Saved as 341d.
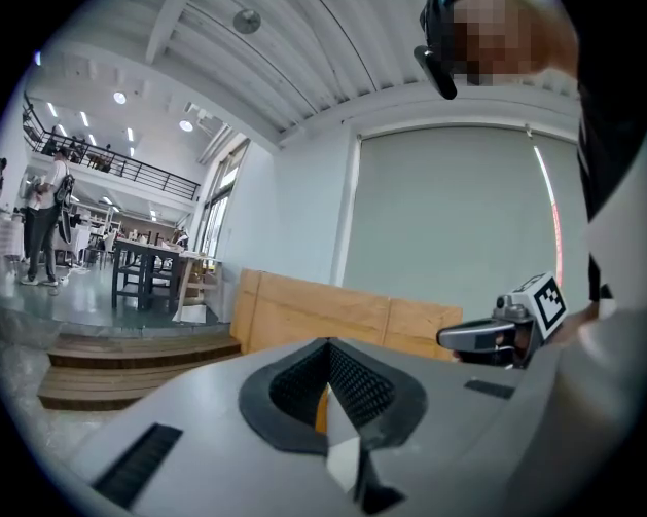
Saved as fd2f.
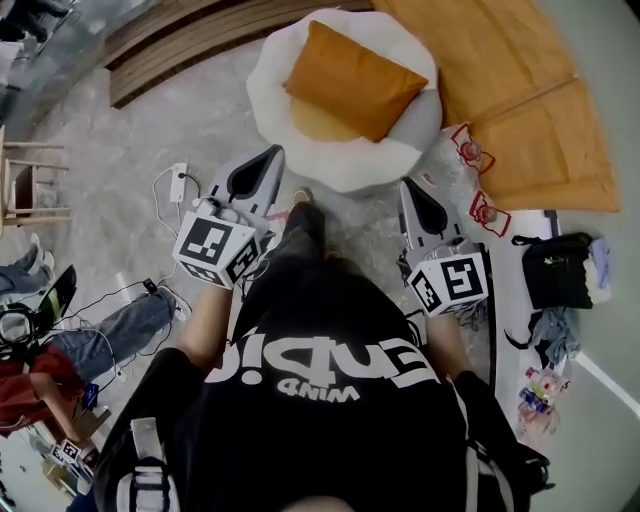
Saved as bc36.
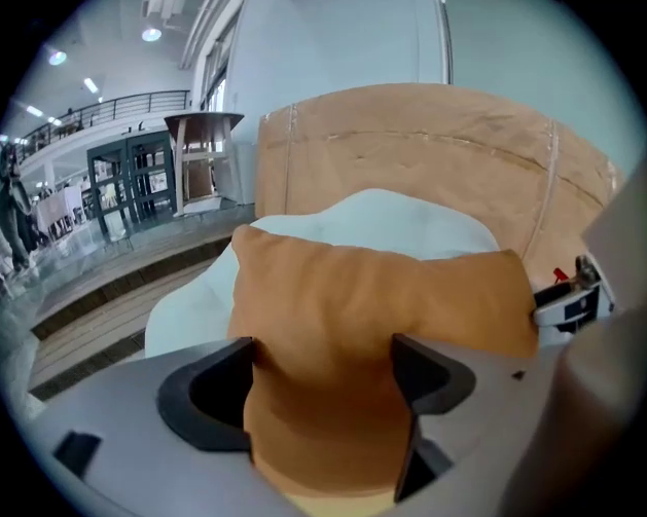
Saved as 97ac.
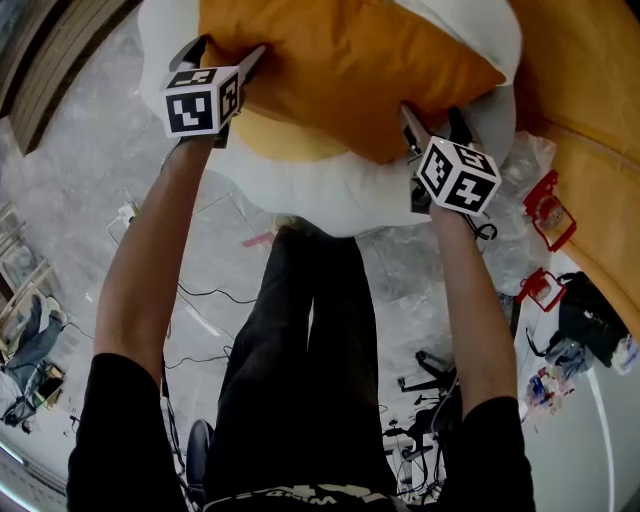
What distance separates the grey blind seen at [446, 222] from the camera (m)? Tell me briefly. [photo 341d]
Estimated at 0.9 metres.

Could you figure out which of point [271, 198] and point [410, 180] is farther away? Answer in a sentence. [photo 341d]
That's point [271, 198].

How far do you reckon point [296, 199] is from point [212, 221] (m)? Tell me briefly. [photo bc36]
Roughly 0.7 metres in a straight line.

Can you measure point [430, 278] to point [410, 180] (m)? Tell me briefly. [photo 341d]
About 0.8 metres, straight-line.

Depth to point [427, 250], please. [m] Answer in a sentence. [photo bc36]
Its depth is about 0.3 metres.

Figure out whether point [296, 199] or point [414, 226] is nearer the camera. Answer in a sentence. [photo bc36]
I'd say point [414, 226].

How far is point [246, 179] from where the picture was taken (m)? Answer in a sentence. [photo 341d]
It's roughly 2.4 metres from the lens.

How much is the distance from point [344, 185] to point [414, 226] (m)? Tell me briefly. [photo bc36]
Looks like 0.5 metres.

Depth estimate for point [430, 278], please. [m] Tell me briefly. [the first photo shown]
0.9 metres, roughly.

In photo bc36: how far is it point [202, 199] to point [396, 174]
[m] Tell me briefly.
Roughly 2.0 metres.

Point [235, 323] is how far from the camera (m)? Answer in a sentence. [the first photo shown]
The camera is 1.6 metres from point [235, 323].

